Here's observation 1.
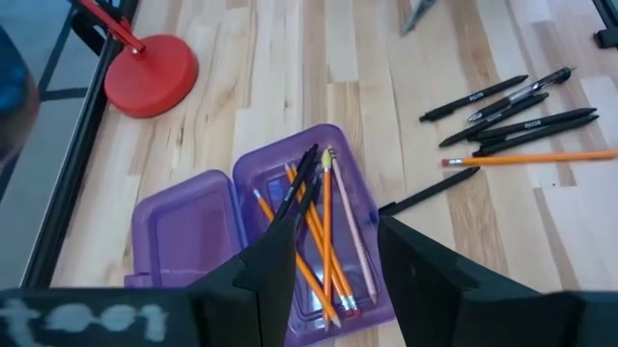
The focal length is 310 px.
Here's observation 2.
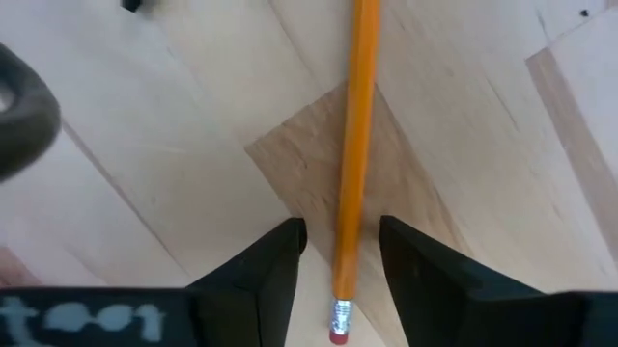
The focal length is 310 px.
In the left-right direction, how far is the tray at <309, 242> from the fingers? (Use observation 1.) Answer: Should be 1.3 cm to the left.
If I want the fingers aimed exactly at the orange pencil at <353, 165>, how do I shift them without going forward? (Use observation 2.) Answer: Slide 0.2 cm to the right and 2.8 cm up.
